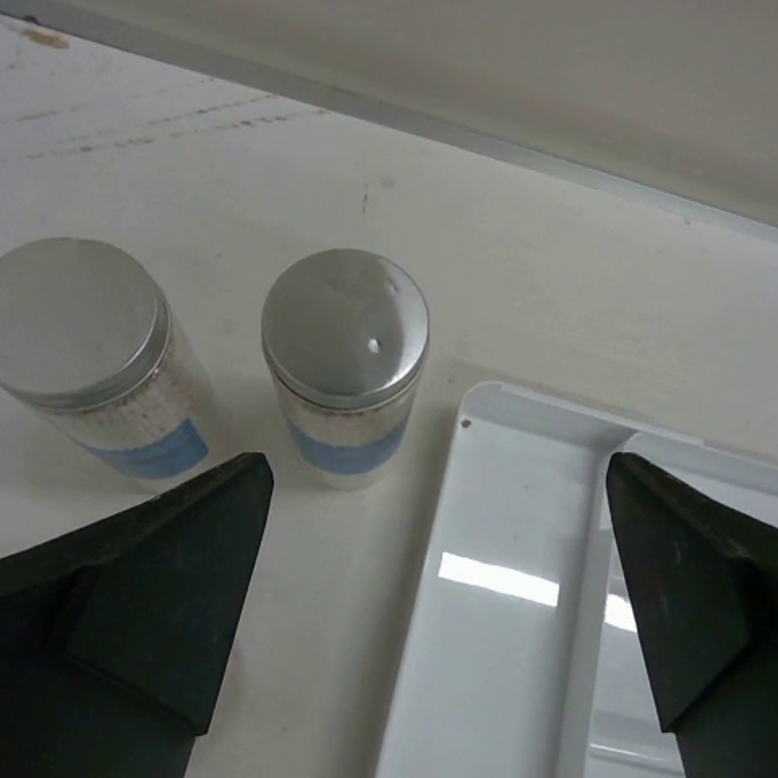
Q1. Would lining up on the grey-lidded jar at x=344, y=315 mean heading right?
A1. no

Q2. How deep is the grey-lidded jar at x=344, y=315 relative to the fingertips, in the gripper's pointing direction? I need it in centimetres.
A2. about 7.9 centimetres

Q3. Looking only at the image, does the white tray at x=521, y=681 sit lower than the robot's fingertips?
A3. yes

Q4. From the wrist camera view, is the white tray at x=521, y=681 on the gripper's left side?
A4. no

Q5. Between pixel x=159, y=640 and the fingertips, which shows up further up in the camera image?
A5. the fingertips

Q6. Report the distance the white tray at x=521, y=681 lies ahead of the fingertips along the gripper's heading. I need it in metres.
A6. about 0.011 metres

